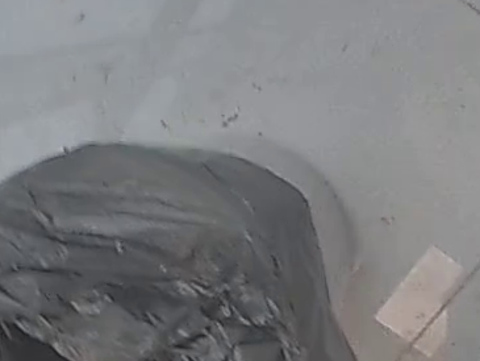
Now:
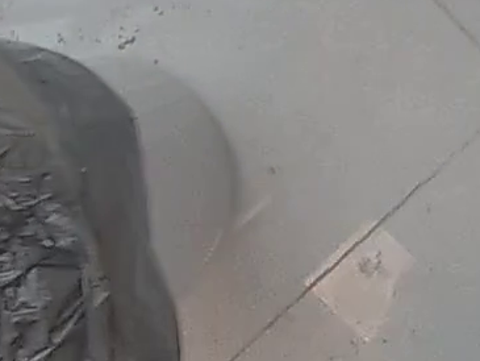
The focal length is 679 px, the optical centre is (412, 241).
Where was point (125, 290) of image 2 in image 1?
[319, 353]
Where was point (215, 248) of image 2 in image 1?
[334, 298]
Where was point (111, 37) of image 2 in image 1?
[214, 117]
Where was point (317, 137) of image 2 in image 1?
[420, 183]
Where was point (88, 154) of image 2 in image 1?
[274, 238]
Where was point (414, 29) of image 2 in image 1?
out of view
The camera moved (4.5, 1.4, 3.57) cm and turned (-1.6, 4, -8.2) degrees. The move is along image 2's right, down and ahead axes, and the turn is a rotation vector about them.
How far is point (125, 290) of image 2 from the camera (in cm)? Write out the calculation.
Same point in image 1: (319, 353)
Lens distortion: too large to triangulate
Estimated depth ≈ 27.1 cm
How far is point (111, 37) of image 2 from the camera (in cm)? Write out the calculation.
Same point in image 1: (214, 117)
Lens distortion: too large to triangulate
Estimated depth ≈ 45.5 cm
